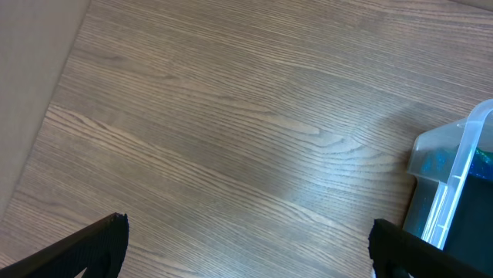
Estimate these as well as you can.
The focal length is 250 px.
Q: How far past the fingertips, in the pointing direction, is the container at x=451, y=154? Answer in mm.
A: ~162 millimetres
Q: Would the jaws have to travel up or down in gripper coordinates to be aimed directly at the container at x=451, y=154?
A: down
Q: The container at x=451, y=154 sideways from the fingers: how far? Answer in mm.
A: 219 millimetres right
